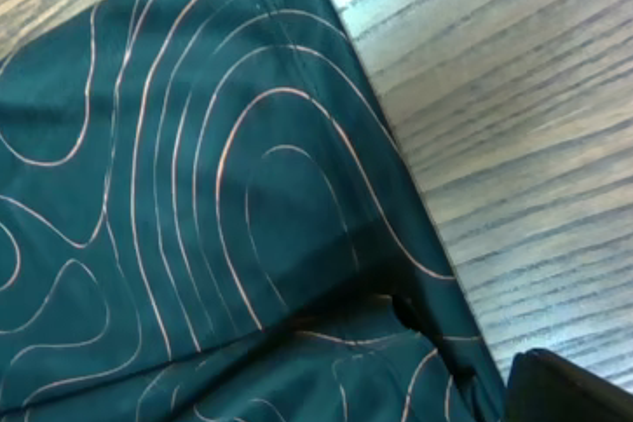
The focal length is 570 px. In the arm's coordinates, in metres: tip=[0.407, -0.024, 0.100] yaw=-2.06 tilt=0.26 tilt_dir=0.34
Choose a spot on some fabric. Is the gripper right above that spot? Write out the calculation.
Fabric: pixel (133, 222)
Where the gripper would land: (302, 195)
Error right in the image: about -0.063 m
Error up in the image: about -0.015 m
Image right, in the arm's axes = (cos(yaw), sin(yaw)) = (cos(-2.06), sin(-2.06)) = (-0.470, -0.883)
Image up, in the arm's axes = (-sin(yaw), cos(yaw)) = (0.883, -0.470)
Move = error right * image right + error up * image up = -0.063 * (-0.470, -0.883) + (-0.015) * (0.883, -0.470) = (0.016, 0.063) m
Goal = tip + move = (0.407, -0.024) + (0.016, 0.063) = (0.423, 0.039) m
Distance to move = sqrt(0.016^2 + 0.063^2) = 0.065 m
Lined up (within 0.02 m)? 0.065 >= 0.02, so no
